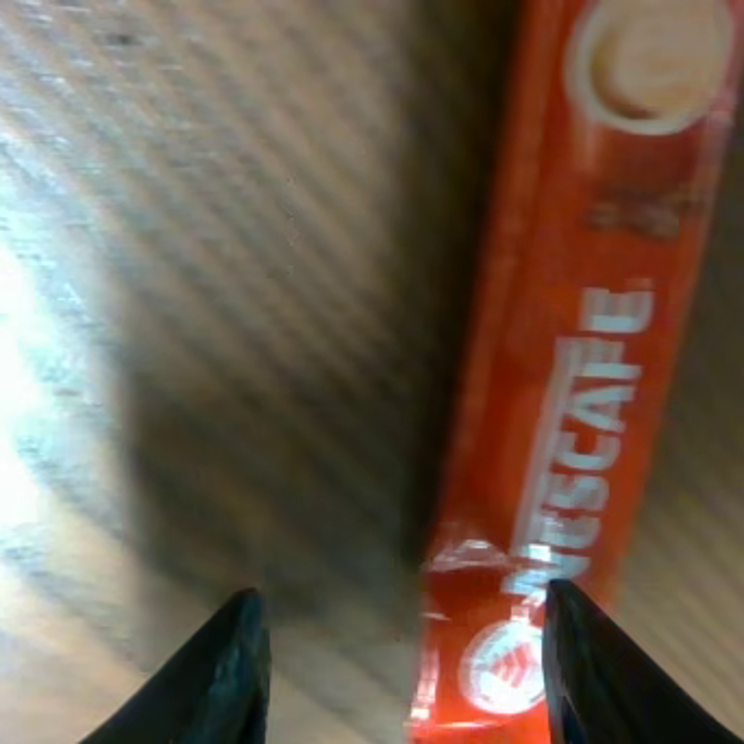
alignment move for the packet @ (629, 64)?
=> 2.6 cm right, 7.1 cm up
